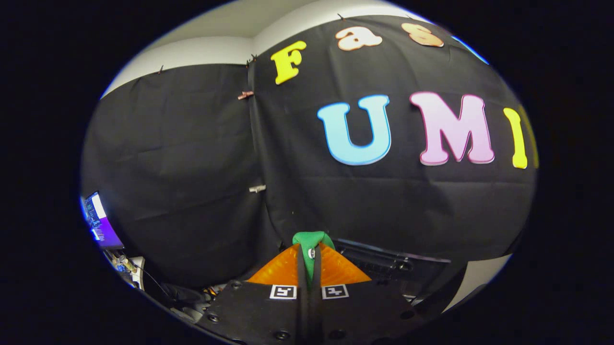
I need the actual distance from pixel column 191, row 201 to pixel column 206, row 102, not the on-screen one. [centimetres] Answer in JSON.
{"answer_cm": 68.1}

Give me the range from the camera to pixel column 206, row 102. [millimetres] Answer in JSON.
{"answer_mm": 696}

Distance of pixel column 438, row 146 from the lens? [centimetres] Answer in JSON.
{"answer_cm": 42.8}

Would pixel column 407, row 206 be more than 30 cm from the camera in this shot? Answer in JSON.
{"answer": true}

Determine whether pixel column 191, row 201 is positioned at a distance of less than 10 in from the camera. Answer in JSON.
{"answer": false}

